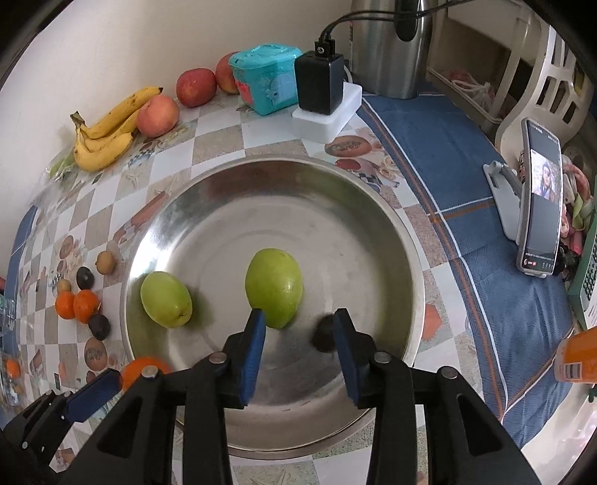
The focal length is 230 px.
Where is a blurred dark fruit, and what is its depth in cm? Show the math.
Pixel: (324, 334)
Opposite edges: (321, 317), (323, 353)
Apparent size = sqrt((323 - 321)**2 + (353 - 317)**2) = 36 px
Real size ~ 2.6 cm
Depth = focal length * real size / apparent size = 230 * 2.6 / 36 = 16.6 cm
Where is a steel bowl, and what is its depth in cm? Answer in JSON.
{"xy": [284, 186], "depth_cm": 19.5}
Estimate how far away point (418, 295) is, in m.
0.130
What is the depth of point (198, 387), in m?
0.064
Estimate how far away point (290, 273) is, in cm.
14.4
